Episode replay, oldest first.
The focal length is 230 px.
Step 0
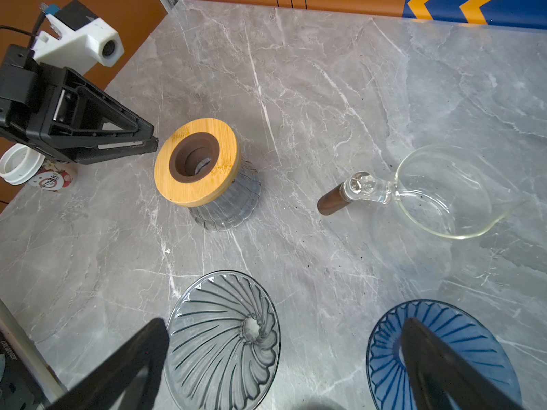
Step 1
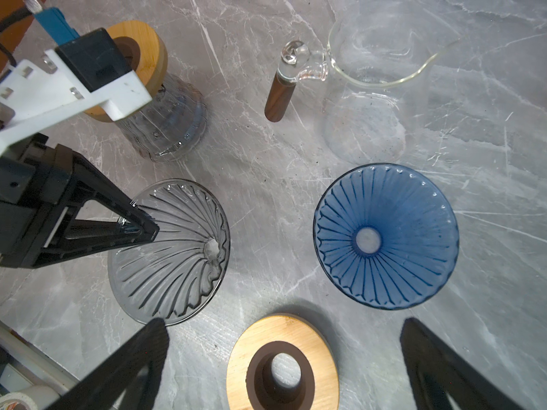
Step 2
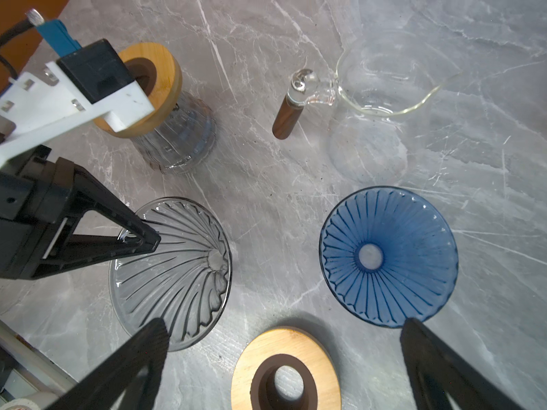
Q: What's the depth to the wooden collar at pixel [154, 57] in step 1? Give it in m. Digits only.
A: 0.212
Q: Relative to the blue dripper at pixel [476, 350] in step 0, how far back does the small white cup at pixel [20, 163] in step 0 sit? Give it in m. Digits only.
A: 0.253
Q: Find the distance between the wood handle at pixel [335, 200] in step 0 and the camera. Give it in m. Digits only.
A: 0.228
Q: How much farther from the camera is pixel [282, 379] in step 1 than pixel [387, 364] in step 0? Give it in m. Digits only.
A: 0.037
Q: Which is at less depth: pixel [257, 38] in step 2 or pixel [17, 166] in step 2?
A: pixel [17, 166] in step 2
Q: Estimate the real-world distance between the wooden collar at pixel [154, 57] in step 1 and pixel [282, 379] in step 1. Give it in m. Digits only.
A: 0.308
